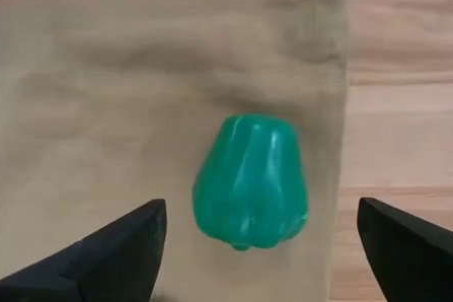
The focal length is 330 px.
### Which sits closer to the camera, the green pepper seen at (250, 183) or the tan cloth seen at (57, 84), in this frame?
The green pepper

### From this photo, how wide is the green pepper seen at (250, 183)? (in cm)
4.7 cm

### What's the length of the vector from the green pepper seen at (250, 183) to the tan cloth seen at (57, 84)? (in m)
0.102 m

